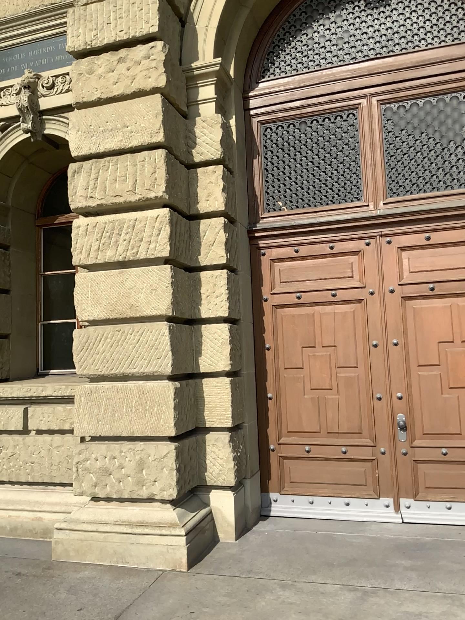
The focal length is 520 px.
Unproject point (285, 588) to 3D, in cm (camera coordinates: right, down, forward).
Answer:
(38, 200, 362)

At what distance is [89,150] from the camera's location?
184 inches

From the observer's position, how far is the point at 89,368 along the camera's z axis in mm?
4473

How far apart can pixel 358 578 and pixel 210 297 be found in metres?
2.56

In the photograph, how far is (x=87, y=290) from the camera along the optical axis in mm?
4562

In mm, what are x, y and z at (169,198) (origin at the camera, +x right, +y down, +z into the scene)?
(-571, -966, 4762)

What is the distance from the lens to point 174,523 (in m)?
4.11

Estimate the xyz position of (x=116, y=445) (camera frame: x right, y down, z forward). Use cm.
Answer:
(-99, 122, 444)

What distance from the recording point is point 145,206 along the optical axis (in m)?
4.59

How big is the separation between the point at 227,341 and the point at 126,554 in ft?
6.50

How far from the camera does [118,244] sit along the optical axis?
456cm

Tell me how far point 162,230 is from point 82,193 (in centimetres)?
78

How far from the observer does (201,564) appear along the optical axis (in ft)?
13.9

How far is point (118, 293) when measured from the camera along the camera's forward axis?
4.53m

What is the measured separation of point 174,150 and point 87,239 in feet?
3.81

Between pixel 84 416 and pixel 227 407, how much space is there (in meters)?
1.29

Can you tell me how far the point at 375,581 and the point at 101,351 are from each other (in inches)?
110

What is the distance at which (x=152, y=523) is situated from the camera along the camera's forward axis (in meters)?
4.14
